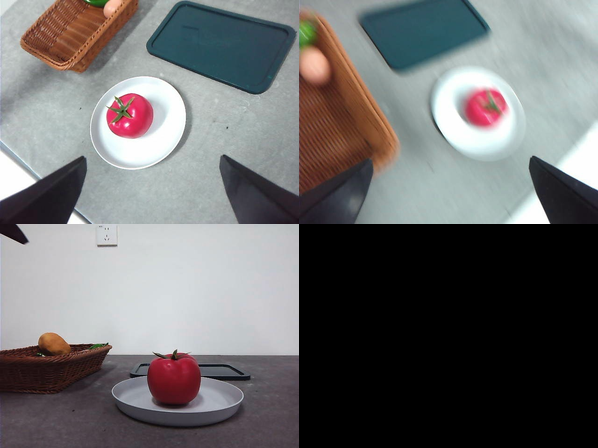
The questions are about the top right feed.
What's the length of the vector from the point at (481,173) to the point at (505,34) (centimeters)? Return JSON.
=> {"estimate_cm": 35.6}
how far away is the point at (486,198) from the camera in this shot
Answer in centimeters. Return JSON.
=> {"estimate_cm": 37.1}
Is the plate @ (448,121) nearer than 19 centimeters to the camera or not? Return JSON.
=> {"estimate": false}
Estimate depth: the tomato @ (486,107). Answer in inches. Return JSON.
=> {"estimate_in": 14.7}
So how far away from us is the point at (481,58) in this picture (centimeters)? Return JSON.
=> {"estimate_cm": 48.8}
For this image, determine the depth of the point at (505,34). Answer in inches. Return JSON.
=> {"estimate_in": 21.3}
